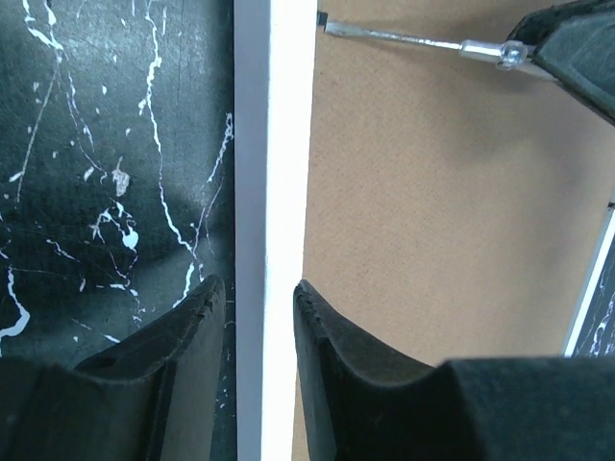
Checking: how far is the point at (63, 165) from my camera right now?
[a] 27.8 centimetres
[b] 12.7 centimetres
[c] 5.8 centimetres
[b]
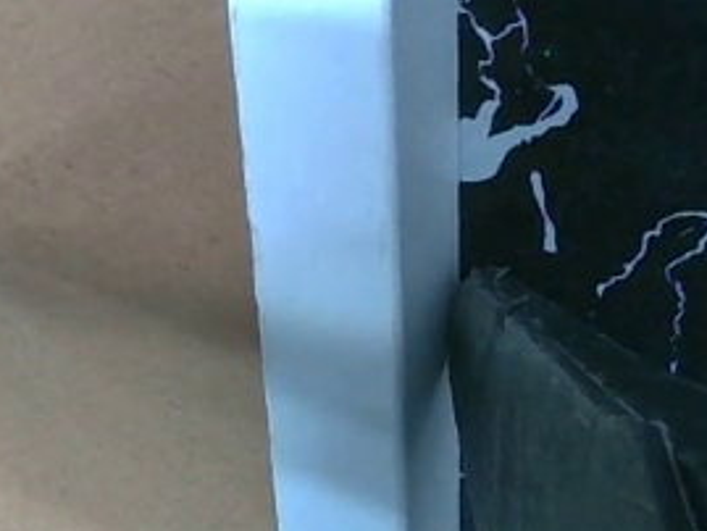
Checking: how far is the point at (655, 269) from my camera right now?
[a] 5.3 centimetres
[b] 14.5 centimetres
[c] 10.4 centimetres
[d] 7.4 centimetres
[b]
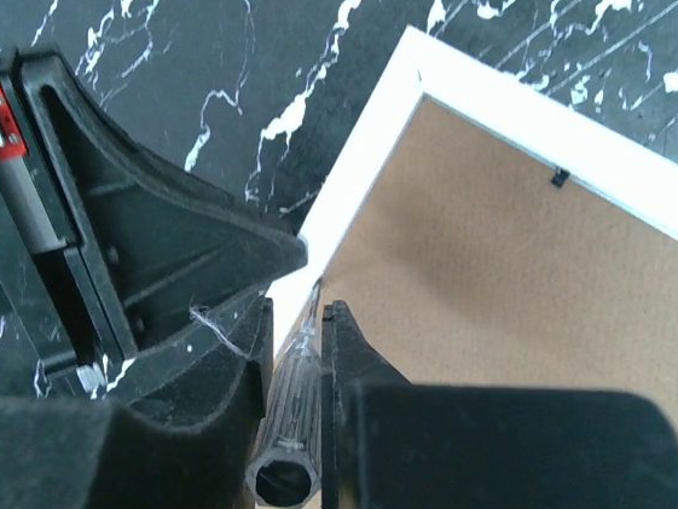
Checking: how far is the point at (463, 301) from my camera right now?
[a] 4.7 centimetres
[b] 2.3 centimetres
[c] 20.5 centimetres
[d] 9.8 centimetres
[c]
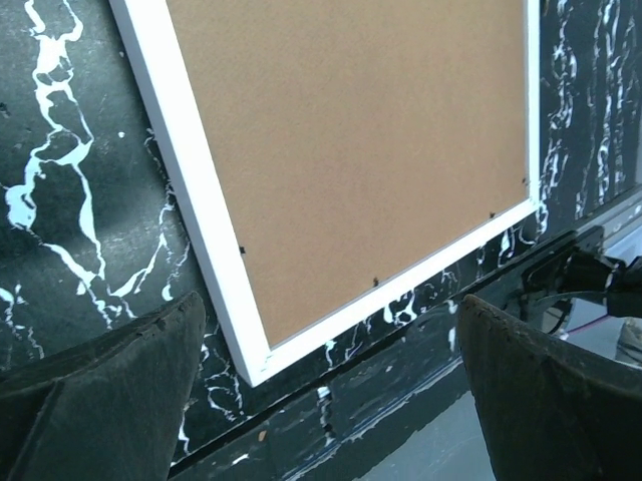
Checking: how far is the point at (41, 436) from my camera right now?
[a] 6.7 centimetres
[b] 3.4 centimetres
[a]
